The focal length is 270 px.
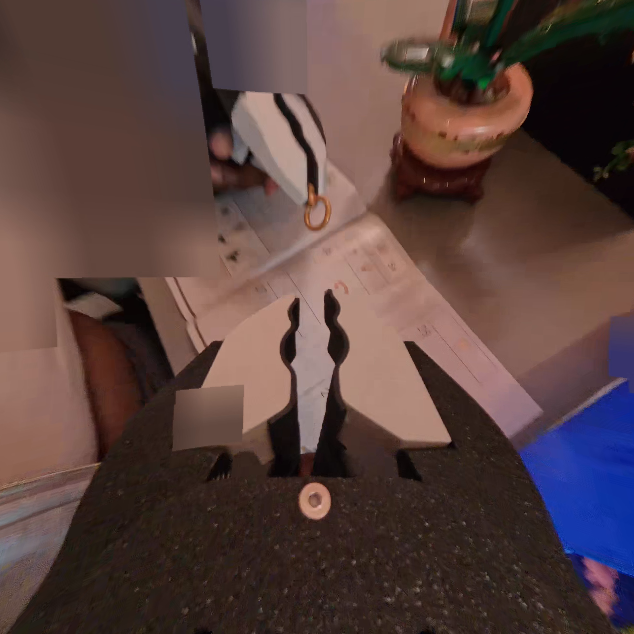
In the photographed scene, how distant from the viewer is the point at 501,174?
0.777ft

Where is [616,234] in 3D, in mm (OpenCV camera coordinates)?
(239, -66, 212)

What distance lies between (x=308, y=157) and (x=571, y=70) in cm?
22.5

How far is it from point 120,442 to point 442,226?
247 mm

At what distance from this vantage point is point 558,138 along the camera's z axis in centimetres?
23.1

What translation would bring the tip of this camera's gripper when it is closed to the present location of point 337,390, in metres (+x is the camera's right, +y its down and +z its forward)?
(0.008, 0.031, -0.068)

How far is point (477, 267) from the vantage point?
211 millimetres

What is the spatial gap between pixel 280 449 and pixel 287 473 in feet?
0.376

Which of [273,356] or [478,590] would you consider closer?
[478,590]

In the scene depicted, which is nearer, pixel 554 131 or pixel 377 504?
pixel 377 504

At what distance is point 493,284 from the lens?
8.11 inches

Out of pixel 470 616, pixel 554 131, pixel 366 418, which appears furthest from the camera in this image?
pixel 554 131

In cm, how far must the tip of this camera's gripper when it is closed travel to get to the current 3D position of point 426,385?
8.0

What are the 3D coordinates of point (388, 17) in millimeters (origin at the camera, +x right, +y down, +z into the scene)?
(85, -358, 318)

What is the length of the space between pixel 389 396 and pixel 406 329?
0.440 ft

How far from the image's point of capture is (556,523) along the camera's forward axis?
98 mm

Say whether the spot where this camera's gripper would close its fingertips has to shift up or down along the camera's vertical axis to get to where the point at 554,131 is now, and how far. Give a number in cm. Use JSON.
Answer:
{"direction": "up", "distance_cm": 15.0}

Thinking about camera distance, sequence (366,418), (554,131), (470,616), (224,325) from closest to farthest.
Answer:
(470,616), (366,418), (224,325), (554,131)

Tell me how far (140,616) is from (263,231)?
229 mm

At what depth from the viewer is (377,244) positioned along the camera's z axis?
0.730 feet

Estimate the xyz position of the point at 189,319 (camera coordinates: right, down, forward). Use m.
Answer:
(-0.101, 0.002, 0.211)

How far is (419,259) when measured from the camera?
0.216 m

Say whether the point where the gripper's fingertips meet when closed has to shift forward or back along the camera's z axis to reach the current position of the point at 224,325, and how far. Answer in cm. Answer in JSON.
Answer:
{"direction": "forward", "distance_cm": 6.4}

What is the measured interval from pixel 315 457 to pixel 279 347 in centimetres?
12.0

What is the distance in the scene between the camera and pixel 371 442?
0.218 feet

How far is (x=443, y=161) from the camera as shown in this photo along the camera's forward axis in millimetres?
191

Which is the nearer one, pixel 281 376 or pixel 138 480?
pixel 138 480
